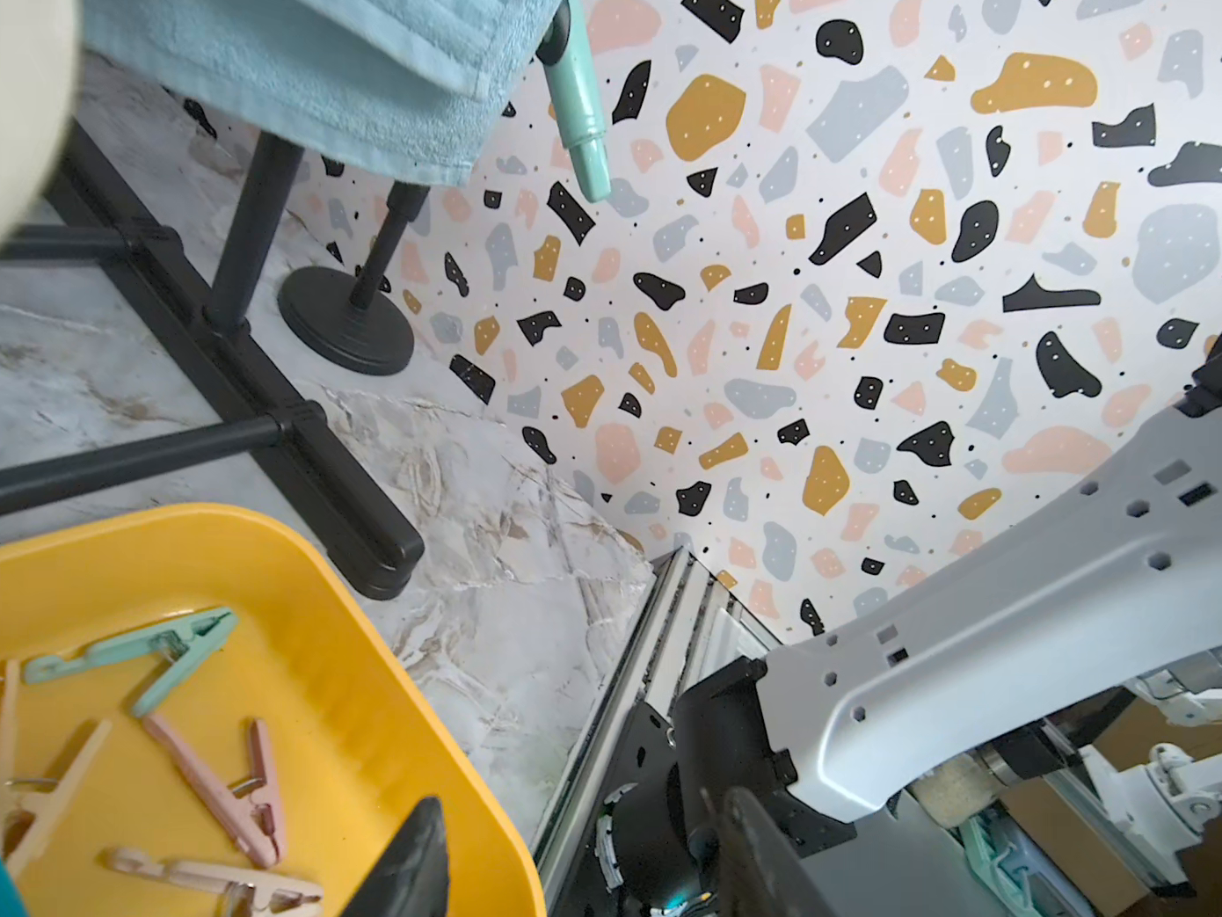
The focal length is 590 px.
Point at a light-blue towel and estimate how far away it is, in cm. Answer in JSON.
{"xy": [407, 67], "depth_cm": 21.6}
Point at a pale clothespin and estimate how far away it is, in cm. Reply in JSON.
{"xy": [272, 902], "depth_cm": 24.4}
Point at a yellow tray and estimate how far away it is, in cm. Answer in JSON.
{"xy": [307, 672], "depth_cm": 29.3}
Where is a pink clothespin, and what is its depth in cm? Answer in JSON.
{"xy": [243, 807], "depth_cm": 25.0}
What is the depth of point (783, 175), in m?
0.500
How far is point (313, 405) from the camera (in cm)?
38.3
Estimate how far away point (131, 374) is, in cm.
35.8
